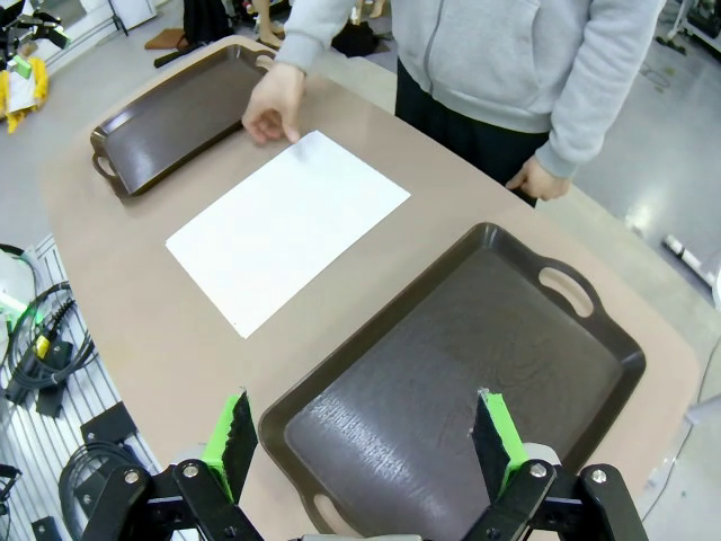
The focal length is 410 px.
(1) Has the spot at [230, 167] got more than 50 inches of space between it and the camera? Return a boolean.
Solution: False
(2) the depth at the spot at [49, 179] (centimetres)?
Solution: Roughly 66.6 centimetres
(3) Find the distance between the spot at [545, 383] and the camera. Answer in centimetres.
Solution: Roughly 42.9 centimetres
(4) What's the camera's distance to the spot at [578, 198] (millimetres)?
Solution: Roughly 1705 millimetres
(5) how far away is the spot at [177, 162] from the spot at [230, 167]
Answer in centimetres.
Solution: Roughly 9.6 centimetres
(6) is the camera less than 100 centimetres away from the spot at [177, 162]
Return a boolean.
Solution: True
